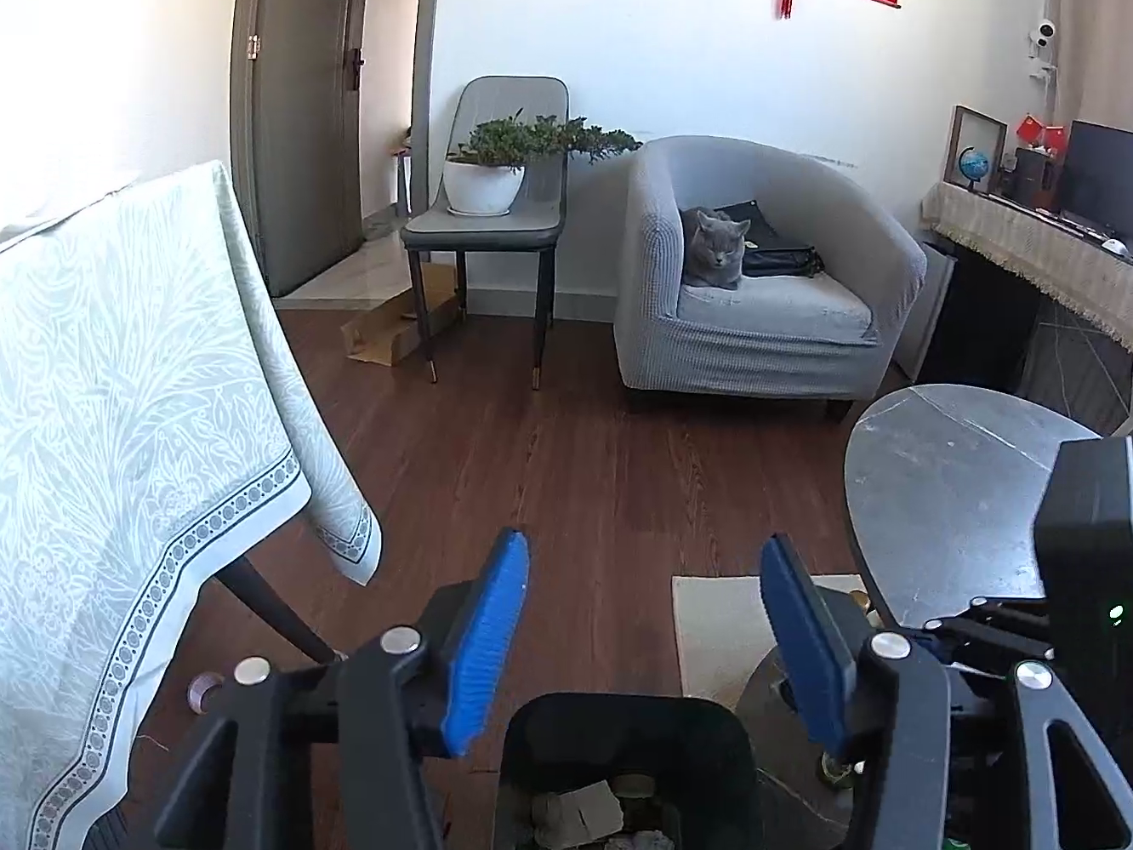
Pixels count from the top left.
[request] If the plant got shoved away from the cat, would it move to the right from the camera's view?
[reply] No
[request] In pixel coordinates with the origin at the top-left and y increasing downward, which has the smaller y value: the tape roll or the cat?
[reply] The cat
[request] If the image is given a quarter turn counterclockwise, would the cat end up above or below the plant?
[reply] Above
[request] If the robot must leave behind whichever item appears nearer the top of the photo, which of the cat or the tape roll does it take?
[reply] The tape roll
